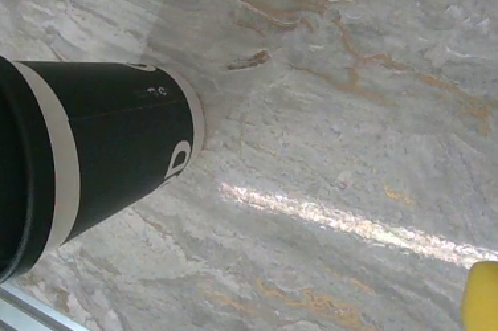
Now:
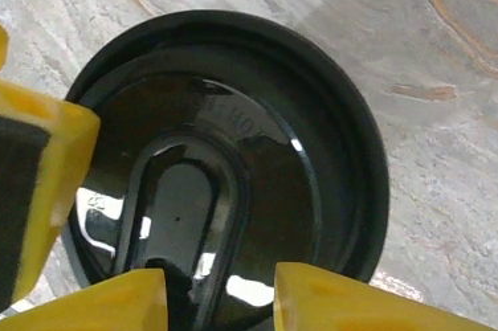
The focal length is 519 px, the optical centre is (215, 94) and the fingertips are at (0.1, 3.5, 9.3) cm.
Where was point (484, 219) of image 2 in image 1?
[329, 155]
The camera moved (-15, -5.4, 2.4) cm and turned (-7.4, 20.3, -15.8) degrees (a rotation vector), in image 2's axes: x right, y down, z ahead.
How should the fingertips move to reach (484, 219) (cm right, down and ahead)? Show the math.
In image 1: (329, 155)
Lens distortion: small
Corrected for the turn = (329, 155) rotated by (7.4, -20.3, 15.8) degrees = (133, 91)
Parallax in x = 133 − 484 = -351 px
Pixels from centre = 133 − 215 = -82 px
Depth = (focal length × move right − pixels from centre × move ahead) / parallax = (519 × (-15) − (-82) × 2.4) / (-351) = (-7785 − (-196.8)) / (-351) = -7588.2 / (-351) = 21.6 cm
Right of the camera = (x − centre x) × depth / focal length = (484 − 215) × 21.6 / 519 = 11.2 cm
Down from the camera = (y − centre y) × depth / focal length = (219 − 94) × 21.6 / 519 = 5.2 cm
From the fingertips = (right, down, depth) − fingertips = (11.2, 5.2, 21.6) − (0.1, 3.5, 9.3) = (11.1, 1.7, 12.3) cm
If I closed now, would that point be between the fingertips? no
